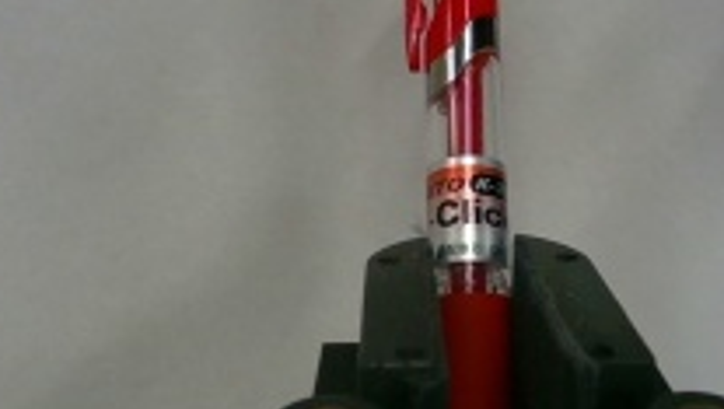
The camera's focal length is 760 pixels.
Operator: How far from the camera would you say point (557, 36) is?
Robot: 16.9 cm
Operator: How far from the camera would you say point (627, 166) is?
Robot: 16.1 cm
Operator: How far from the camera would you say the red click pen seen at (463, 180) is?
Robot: 9.2 cm
